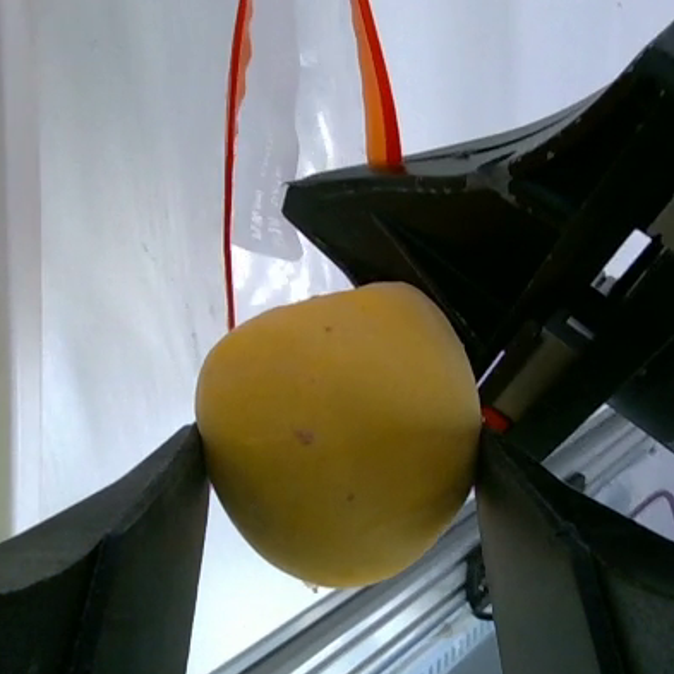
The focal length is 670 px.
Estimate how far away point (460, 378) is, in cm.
13.0
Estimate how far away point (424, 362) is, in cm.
12.5
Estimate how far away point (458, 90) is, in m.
0.440
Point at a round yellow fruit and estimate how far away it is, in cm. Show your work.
Pixel: (338, 407)
Edges: (306, 300), (384, 579)
Apparent size = sqrt((384 - 306)^2 + (579 - 300)^2) = 290 px
Real size: about 5.6 cm
Depth = focal length * real size / apparent size = 670 * 5.6 / 290 = 12.9 cm
